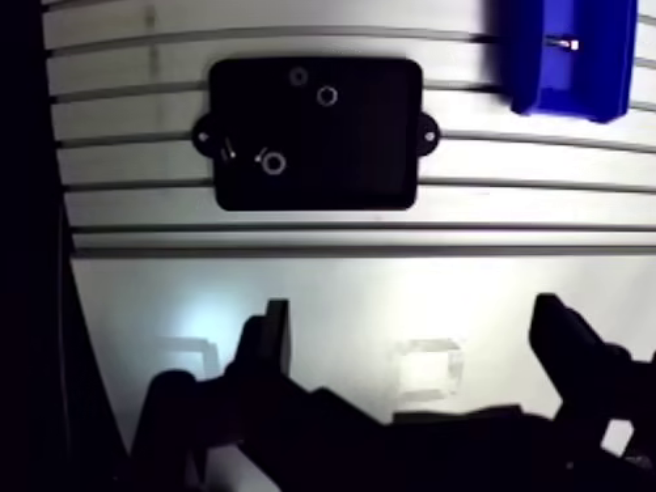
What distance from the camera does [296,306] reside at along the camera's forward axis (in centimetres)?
55.5

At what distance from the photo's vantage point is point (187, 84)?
0.463m

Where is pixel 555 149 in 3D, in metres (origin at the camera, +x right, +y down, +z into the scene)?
(0.244, -0.104, 0.494)

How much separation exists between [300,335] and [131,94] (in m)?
0.325

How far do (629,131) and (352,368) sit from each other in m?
0.430

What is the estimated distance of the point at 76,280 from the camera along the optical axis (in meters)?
0.532

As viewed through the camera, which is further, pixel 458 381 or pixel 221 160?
pixel 458 381

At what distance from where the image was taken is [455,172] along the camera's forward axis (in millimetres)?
504

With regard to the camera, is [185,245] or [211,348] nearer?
[185,245]

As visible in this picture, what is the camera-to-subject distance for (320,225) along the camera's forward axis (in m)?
0.528

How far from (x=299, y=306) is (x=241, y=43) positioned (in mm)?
287

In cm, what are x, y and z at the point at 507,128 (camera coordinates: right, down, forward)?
(18.5, -12.1, 48.5)

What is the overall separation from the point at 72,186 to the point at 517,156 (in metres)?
0.483

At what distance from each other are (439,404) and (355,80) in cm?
41.6

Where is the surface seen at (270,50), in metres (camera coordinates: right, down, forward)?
(-0.054, -0.186, 0.451)

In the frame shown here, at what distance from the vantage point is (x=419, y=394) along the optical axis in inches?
24.09

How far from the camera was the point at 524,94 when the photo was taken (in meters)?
0.429

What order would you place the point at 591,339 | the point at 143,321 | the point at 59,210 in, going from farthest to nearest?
1. the point at 143,321
2. the point at 59,210
3. the point at 591,339

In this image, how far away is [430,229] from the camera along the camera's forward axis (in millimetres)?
534

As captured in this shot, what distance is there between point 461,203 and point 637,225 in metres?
0.243

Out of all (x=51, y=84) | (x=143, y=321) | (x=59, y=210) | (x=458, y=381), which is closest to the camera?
(x=51, y=84)

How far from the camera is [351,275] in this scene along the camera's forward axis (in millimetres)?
540
